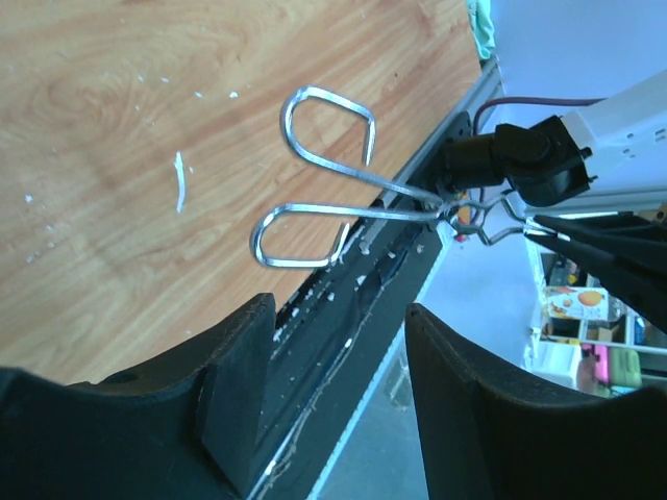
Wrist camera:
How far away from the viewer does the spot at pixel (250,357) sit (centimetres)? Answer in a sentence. The spot at pixel (250,357) sits 11.1 cm from the camera.
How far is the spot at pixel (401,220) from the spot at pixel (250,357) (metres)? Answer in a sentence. The vector from the spot at pixel (401,220) to the spot at pixel (250,357) has a length of 0.333 m.
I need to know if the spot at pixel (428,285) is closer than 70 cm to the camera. yes
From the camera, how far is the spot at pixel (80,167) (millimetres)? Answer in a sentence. The spot at pixel (80,167) sits 190 mm from the camera.
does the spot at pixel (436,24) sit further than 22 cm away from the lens yes
